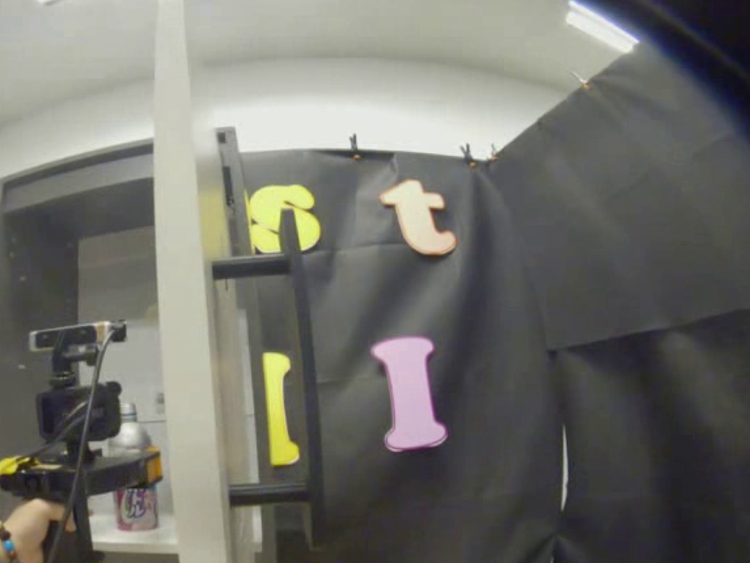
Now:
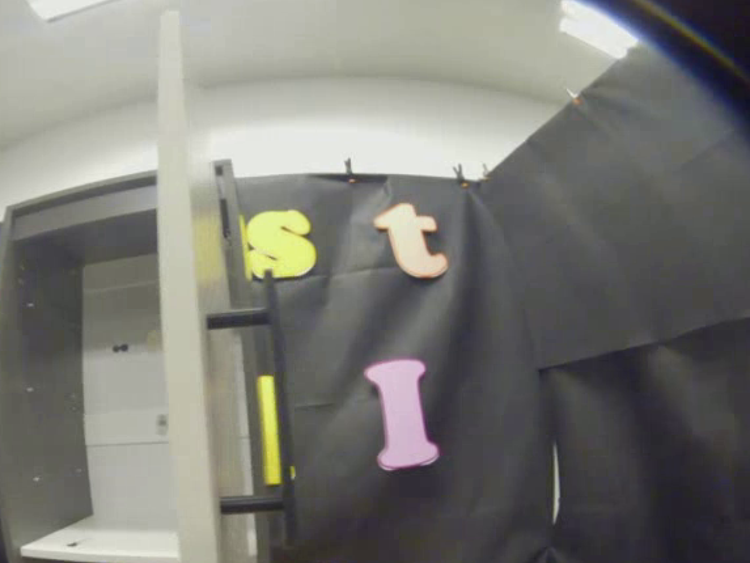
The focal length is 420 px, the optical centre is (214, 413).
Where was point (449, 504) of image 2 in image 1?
[457, 488]
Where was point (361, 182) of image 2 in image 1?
[367, 158]
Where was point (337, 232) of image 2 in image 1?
[342, 207]
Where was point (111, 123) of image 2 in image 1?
[109, 101]
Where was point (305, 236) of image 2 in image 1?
[309, 211]
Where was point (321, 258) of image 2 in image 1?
[326, 233]
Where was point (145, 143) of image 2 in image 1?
[144, 117]
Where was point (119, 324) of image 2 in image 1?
[116, 299]
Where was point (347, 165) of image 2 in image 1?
[352, 141]
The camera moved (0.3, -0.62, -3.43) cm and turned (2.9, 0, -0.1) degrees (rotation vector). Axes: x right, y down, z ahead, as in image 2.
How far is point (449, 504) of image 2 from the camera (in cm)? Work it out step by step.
Match in image 1: (457, 488)
Lens distortion: too large to triangulate
Depth ≈ 88.4 cm
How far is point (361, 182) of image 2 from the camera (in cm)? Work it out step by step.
Match in image 1: (367, 158)
Lens distortion: too large to triangulate
Depth ≈ 103.3 cm
